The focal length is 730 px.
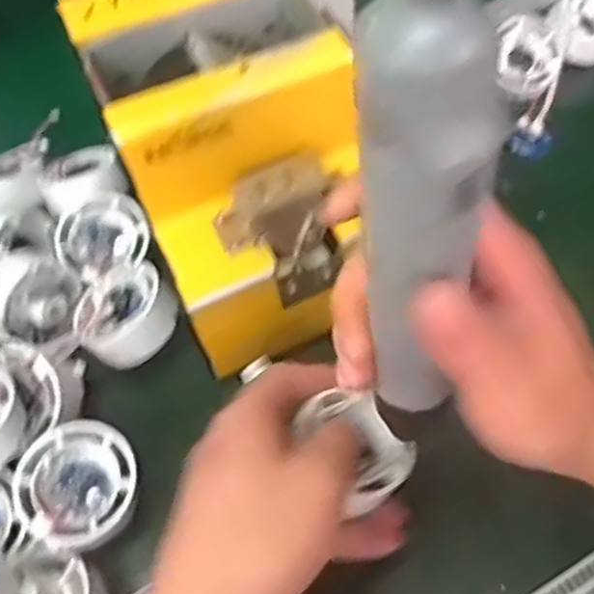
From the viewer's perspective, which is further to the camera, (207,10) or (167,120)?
(207,10)

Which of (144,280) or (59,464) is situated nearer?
(59,464)

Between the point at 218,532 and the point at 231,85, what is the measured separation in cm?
20.0

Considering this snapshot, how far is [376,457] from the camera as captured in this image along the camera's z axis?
0.345 meters

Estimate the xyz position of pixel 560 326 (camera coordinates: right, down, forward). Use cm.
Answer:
(9.0, 1.0, 24.5)

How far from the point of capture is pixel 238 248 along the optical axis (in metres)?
0.368

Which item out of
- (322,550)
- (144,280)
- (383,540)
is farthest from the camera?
(144,280)

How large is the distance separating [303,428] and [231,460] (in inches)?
2.09

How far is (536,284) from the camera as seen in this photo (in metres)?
0.244

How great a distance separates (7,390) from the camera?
37.8 cm

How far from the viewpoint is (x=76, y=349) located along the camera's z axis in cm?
40.7

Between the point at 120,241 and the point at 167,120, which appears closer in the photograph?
the point at 167,120

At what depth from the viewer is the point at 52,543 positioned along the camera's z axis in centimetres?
35.1

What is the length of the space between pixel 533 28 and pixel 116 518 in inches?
16.59

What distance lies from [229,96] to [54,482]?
7.88 inches

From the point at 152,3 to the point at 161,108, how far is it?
87mm

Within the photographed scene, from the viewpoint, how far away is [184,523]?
0.973ft

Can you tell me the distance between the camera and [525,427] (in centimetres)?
23.6

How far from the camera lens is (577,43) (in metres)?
0.512

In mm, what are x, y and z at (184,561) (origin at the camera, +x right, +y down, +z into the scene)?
(-41, 97, 283)

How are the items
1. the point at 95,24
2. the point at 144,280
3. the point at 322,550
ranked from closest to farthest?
the point at 322,550 < the point at 95,24 < the point at 144,280

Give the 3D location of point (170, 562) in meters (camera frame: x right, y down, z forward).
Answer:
(-0.047, 0.099, 0.288)

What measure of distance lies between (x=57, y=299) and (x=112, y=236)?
0.055 meters
